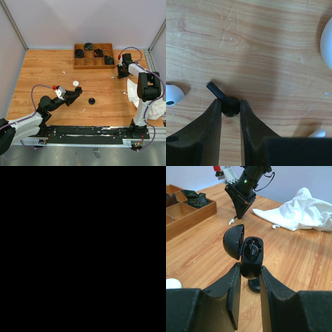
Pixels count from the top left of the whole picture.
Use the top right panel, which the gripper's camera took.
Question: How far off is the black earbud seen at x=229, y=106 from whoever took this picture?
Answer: 5.7 inches

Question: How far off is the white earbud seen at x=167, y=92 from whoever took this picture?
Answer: 5.4 inches

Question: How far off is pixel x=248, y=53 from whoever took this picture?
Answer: 5.3 inches

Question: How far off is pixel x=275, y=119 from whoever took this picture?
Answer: 6.3 inches

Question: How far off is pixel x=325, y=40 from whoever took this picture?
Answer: 4.8 inches

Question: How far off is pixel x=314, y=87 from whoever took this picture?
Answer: 5.8 inches

